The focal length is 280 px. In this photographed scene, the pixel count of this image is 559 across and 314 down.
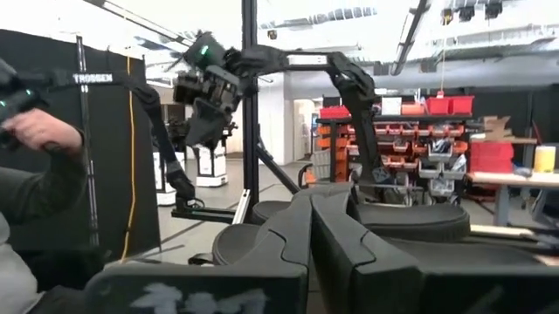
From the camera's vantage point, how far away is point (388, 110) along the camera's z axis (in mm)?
2142

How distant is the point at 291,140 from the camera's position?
509.9cm

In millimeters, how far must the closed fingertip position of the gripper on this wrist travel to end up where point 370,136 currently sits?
612

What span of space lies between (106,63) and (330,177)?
82.62 inches

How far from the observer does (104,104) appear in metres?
2.21

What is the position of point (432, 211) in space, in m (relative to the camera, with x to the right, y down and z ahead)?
(0.178, 0.062, 0.327)

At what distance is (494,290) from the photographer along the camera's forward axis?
3.4 cm

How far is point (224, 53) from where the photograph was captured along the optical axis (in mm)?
544

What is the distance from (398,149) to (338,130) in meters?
0.55

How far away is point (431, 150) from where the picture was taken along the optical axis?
2081mm

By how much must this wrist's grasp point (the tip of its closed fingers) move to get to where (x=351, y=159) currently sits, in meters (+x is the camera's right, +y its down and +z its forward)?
(0.594, -0.011, 2.295)

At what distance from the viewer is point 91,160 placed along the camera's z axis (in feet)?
7.04

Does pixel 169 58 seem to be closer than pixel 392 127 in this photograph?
No

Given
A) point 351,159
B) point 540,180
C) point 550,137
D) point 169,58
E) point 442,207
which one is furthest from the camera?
point 169,58

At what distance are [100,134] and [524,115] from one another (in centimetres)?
460.5

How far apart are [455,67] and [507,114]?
1234 mm

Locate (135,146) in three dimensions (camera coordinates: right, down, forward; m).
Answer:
(-1.244, -0.097, 2.406)

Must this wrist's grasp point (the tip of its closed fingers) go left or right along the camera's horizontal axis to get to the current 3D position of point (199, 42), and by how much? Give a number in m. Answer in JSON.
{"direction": "left", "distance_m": 0.163}

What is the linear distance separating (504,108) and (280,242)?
4488 mm

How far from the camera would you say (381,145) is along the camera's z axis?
2.26 metres

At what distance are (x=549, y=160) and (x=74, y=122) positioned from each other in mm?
3441

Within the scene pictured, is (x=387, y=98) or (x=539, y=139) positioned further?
(x=539, y=139)

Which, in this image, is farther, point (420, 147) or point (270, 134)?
point (270, 134)

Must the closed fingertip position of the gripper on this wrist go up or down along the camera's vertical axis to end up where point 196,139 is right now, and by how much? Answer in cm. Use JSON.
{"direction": "up", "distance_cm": 5.1}

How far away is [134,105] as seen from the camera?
2.41 metres

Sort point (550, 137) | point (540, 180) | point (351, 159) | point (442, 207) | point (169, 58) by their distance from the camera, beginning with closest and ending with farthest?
point (442, 207) → point (540, 180) → point (351, 159) → point (550, 137) → point (169, 58)

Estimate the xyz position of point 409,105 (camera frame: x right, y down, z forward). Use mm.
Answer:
(965, -400, 2107)
